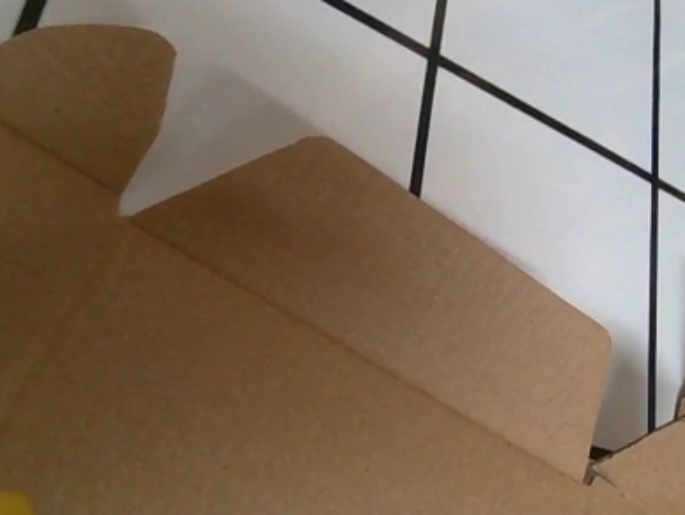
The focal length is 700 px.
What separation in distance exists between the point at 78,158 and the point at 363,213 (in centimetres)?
6.8

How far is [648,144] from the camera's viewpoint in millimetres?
250

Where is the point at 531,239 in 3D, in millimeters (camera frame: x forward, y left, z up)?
(208, -57, 5)

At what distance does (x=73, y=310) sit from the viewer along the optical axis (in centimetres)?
13.7

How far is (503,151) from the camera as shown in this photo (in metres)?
0.21

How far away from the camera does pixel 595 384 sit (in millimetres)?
205

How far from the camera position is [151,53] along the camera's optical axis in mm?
156

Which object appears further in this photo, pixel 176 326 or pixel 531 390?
pixel 531 390

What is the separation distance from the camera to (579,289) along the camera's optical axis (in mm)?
214

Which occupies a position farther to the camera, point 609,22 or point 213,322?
point 609,22

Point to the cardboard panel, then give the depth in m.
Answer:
(238, 466), 0.147 m

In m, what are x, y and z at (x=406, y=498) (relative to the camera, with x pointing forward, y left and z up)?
(0.166, -0.015, -0.058)

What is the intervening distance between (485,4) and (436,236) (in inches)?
3.33

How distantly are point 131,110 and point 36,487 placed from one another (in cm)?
7.8

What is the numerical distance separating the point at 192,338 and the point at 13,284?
36 millimetres

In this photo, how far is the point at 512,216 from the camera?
206 millimetres

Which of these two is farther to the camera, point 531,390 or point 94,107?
point 531,390

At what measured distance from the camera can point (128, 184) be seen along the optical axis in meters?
0.15
